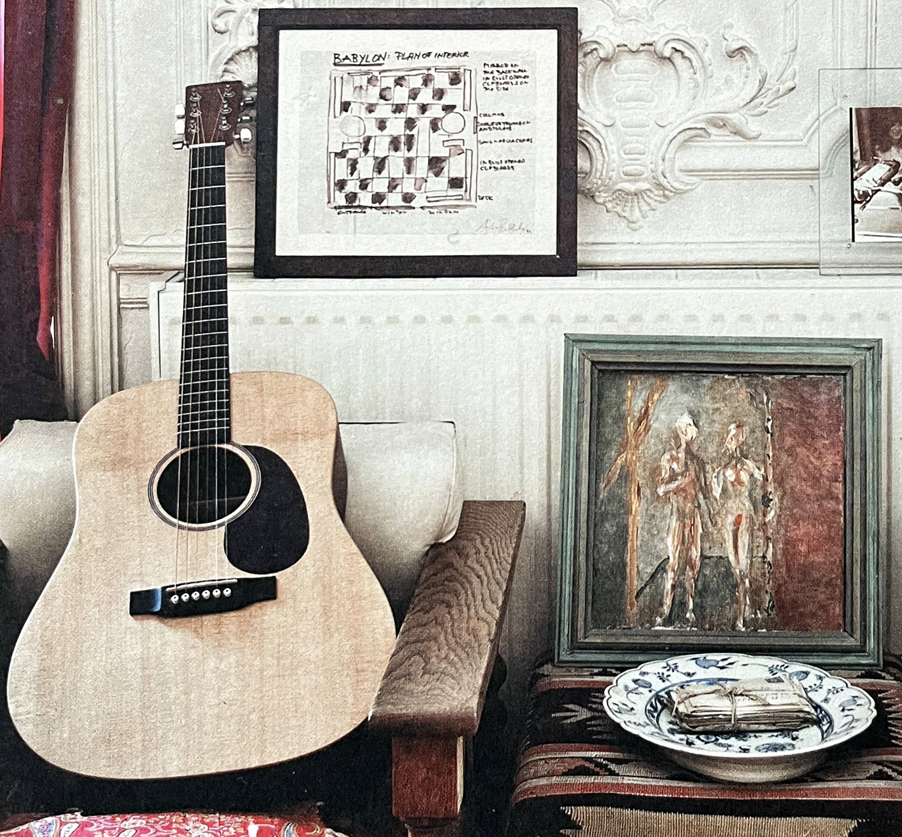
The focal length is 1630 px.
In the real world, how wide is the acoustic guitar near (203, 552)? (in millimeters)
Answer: approx. 328 millimeters
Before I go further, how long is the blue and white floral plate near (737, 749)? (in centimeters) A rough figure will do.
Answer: approx. 28 centimeters
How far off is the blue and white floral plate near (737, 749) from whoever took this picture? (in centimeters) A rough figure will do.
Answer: approx. 164 centimeters
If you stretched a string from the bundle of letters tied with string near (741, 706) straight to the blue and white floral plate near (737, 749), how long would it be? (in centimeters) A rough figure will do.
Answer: approx. 7 centimeters
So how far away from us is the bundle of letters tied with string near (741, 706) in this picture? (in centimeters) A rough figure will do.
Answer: approx. 170 centimeters
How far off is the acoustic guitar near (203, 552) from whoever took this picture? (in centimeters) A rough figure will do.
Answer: approx. 177 centimeters
